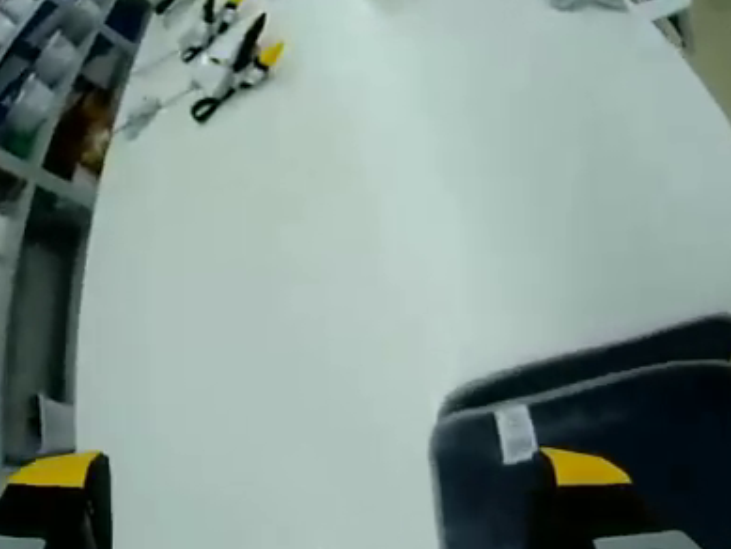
Tell me the distance from the viewpoint to the point at 70,136.
=> Looks like 2.01m.
What is the distance between the point at 23,156 and the point at 8,96, measured point to point?
=> Roughly 0.75m in a straight line.
Please report the distance between the lens and the point at 194,486.
=> Its depth is about 0.46m.
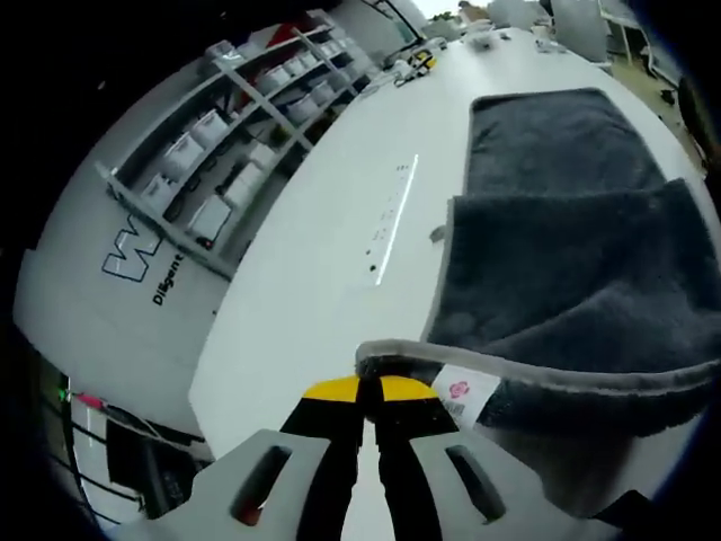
Tell me the distance from the viewpoint to the point at 283,202.
=> Looks like 0.78m.
What is the distance between the point at 368,92 and the point at 232,389, measured point to point?
=> Roughly 1.46m in a straight line.
Please report the distance between the lens and the point at 430,246.
=> Its depth is about 0.29m.
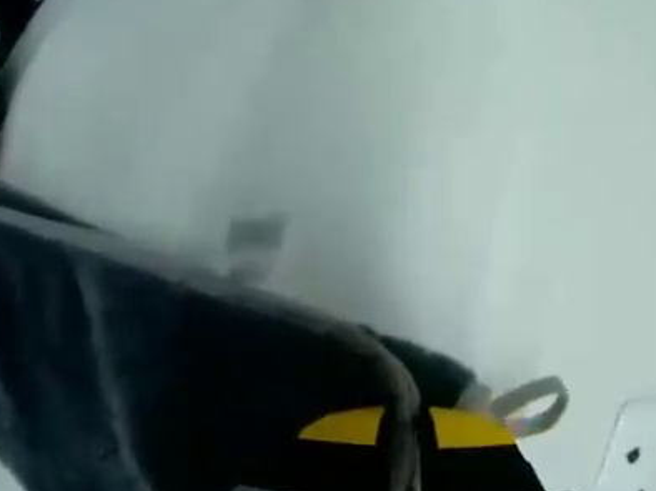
Tell me the distance from the viewpoint to the point at 633,421.
=> Looks like 0.11m.
What is the distance between the point at 520,15 and the point at 635,64, measured point to point?
=> Roughly 0.09m in a straight line.
Please report the distance between the lens and the point at 164,75.
=> Its depth is about 0.16m.
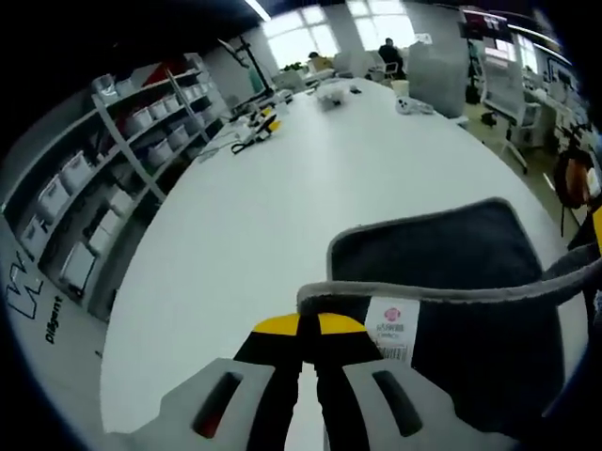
Tell me the distance from the viewpoint to the point at 161,352.
=> Looks like 0.25m.
What is the distance between the point at 452,271 and the point at 161,352, measured point to point?
=> Roughly 0.50m in a straight line.
Please report the distance between the lens and the point at 173,123.
=> Its depth is about 2.66m.
